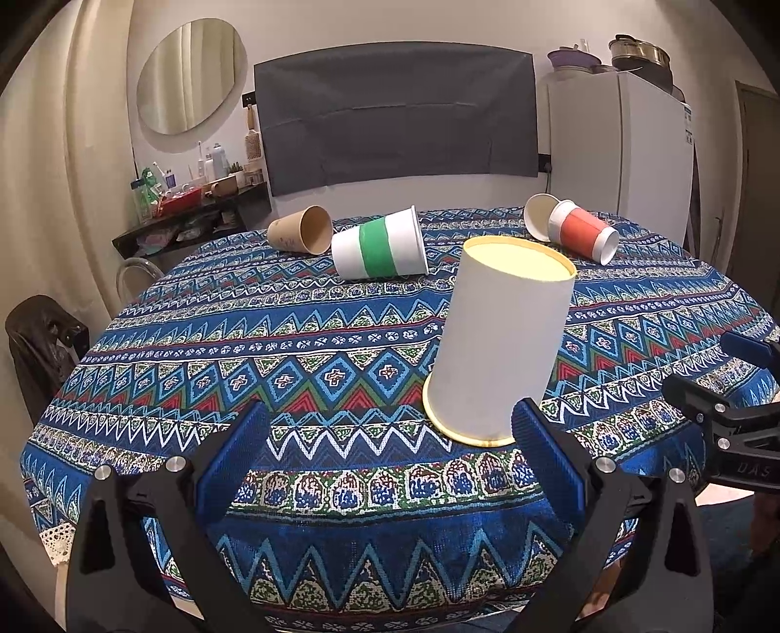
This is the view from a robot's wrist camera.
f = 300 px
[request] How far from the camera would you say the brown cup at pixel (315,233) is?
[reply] 0.434 m
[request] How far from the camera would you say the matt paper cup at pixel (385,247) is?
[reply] 0.283 m
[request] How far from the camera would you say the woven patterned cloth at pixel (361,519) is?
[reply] 0.114 m
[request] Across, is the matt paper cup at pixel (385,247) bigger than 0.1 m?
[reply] no
